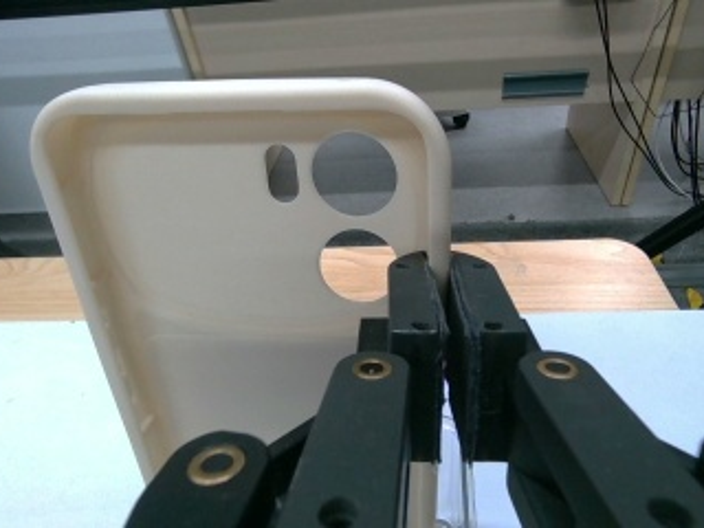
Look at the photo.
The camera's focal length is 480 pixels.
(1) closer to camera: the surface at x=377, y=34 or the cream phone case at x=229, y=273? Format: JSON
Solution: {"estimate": "cream phone case at x=229, y=273"}
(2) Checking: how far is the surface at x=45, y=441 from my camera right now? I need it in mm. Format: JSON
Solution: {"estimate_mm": 262}
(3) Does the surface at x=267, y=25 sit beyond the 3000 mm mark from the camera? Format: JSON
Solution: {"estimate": false}
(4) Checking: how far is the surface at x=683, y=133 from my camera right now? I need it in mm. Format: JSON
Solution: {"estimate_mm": 1252}
